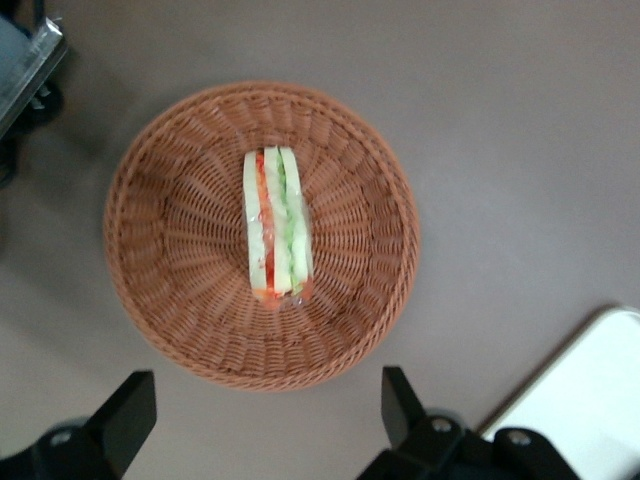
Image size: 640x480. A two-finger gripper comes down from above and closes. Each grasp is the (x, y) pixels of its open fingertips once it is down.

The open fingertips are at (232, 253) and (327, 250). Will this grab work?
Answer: Yes

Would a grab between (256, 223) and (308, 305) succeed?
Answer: No

